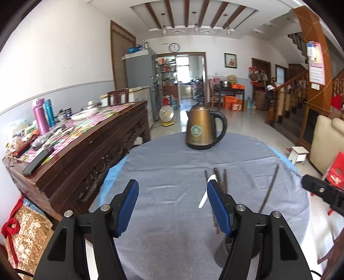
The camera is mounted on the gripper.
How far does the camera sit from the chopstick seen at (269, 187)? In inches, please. ~15.0 inches.
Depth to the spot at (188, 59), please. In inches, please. ~157.7 inches.
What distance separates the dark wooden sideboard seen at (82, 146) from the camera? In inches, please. ~13.9 inches.
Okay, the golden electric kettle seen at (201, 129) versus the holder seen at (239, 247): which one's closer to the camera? The holder.
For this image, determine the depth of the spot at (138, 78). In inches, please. ~105.8 inches.
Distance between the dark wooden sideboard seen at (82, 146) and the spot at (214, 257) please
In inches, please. ~19.2 inches.
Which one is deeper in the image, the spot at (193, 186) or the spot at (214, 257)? The spot at (193, 186).
